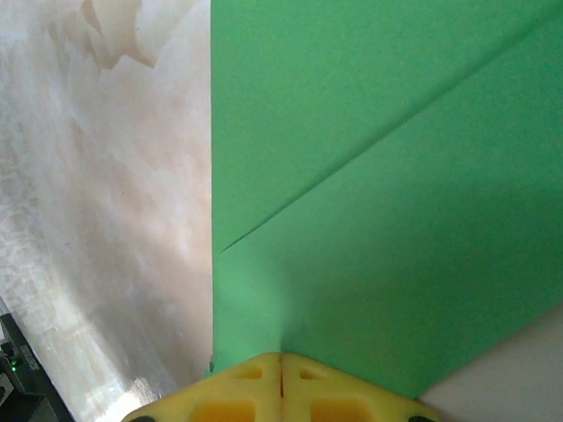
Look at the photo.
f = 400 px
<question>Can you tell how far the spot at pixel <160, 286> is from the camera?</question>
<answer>Roughly 13.4 cm</answer>
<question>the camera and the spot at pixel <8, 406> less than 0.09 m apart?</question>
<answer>No</answer>
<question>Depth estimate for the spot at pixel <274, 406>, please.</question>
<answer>Roughly 6.6 cm</answer>
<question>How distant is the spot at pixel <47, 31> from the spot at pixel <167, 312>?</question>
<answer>Roughly 11.8 cm</answer>
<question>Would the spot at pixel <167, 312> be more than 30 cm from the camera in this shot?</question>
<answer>No</answer>
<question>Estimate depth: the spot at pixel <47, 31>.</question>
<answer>Roughly 15.5 cm</answer>
